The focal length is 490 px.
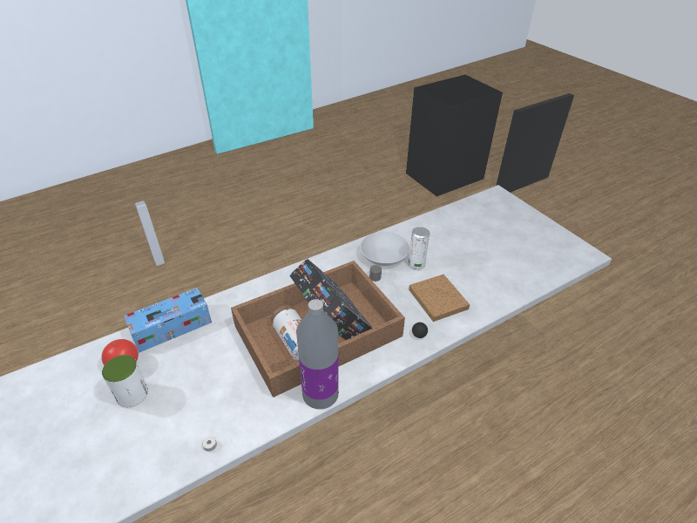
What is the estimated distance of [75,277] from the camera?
259.4 cm

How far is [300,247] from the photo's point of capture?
2.788m

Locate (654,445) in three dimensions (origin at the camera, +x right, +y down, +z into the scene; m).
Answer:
(1.189, 0.715, 1.903)

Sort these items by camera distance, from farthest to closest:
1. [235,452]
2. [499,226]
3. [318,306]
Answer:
1. [499,226]
2. [235,452]
3. [318,306]

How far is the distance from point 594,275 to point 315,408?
2053 millimetres

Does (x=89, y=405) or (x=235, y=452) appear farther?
(x=89, y=405)

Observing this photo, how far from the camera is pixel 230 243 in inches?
110.78

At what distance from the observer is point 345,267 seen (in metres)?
1.422

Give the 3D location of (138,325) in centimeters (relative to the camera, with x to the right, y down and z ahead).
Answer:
(-53.5, 16.3, 125.1)

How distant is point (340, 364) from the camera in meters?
1.247

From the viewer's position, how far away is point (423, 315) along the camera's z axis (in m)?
1.383

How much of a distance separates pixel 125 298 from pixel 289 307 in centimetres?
152.1

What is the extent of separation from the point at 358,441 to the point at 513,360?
0.805m

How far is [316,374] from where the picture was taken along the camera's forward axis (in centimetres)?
106.6

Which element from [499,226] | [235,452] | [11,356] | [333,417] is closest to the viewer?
[235,452]

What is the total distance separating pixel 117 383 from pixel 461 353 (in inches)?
60.78

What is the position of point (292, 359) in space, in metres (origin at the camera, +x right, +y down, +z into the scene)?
(-0.145, 0.252, 1.261)

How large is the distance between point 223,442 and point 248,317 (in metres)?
0.350

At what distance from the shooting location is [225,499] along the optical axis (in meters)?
1.741

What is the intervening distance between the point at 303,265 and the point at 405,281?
35.6 cm

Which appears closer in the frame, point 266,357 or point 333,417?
point 266,357

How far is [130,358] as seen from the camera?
3.702 feet
